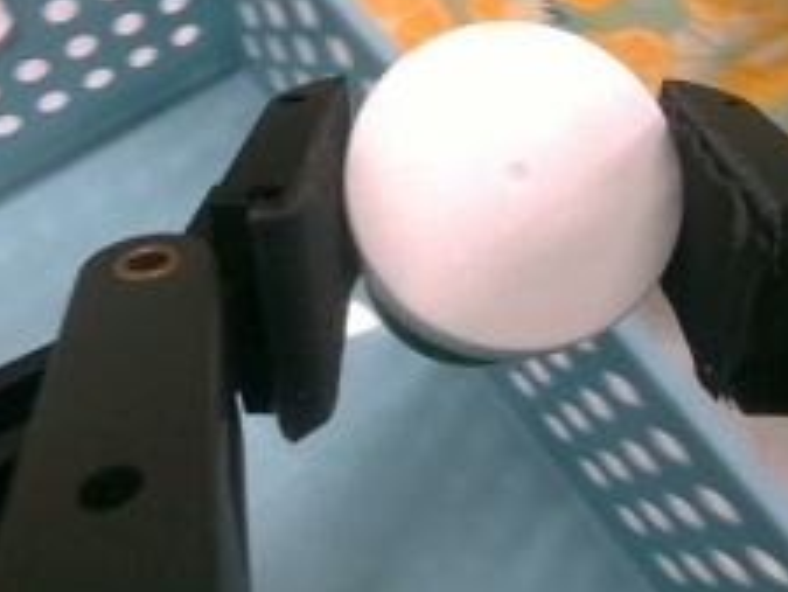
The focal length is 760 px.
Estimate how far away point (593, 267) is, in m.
0.084
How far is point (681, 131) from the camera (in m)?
0.095
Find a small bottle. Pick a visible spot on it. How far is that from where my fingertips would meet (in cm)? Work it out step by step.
Where the fingertips would meet: at (485, 181), depth ≈ 10.8 cm
Small bottle: at (513, 211), depth ≈ 8.2 cm
Forward = object depth - fingertip depth = 8.2 - 10.8 = -2.6 cm
Right of the fingertips ≈ 0.2 cm
Down from the fingertips ≈ 0.4 cm
Distance = √(forward² + right² + down²) = √((-2.6)² + 0.2² + 0.4²) = 2.6 cm
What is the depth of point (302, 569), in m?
0.202
